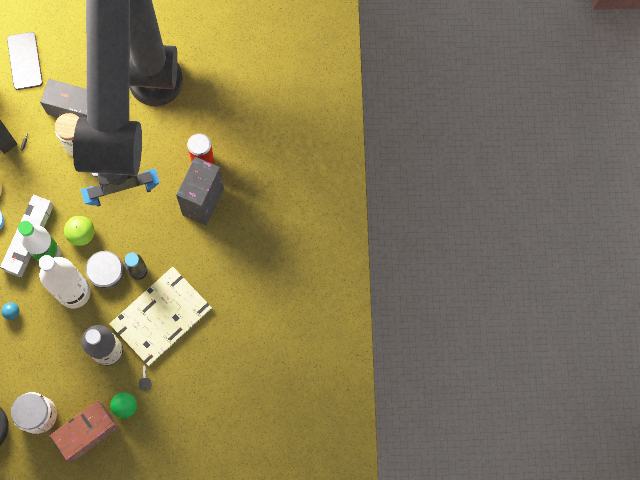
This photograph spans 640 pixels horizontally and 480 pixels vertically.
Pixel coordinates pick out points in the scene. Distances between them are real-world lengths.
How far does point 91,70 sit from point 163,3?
0.80 m

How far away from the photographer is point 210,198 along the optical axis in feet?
7.91

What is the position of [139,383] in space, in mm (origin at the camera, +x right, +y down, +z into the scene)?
(-405, 322, 2409)

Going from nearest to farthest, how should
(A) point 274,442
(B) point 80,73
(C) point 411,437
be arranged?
(A) point 274,442 → (B) point 80,73 → (C) point 411,437

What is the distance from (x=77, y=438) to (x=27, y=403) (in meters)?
0.13

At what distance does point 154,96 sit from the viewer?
254.5 cm

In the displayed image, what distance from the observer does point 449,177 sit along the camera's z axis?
3.47 m

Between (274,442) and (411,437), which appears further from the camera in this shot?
(411,437)

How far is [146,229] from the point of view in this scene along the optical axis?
2.50 m

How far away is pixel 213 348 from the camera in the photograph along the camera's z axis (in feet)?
8.00

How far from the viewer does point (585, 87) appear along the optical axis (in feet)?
11.69

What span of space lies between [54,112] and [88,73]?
0.66 m

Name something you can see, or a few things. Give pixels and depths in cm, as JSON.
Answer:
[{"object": "jar", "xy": [33, 413], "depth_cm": 229.4}, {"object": "box", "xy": [16, 248], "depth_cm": 244.0}]

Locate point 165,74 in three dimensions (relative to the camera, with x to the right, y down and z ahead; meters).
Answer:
(-0.353, -0.379, 2.459)

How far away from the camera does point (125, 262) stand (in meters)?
2.38

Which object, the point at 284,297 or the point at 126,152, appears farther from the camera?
the point at 284,297

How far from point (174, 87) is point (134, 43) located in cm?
24.3

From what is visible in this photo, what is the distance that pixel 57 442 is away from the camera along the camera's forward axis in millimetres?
2301
